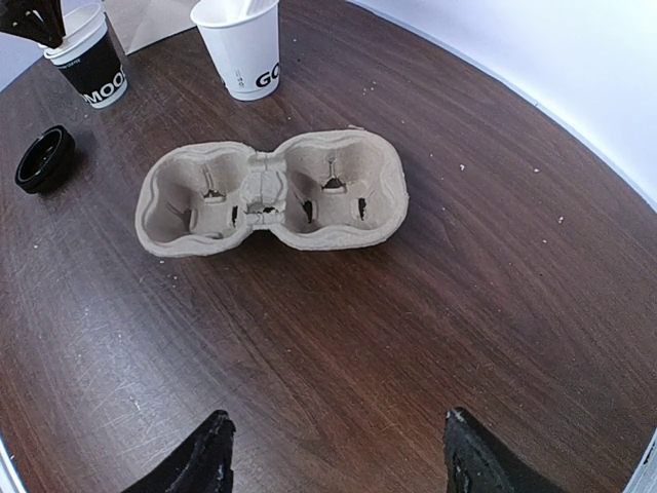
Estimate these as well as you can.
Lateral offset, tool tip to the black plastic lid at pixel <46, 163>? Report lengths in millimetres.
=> Maybe 319 mm left.
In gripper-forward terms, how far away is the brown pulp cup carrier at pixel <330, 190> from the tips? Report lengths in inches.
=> Around 9.1 in forward.
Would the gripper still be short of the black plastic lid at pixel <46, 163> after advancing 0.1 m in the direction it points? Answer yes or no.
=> yes
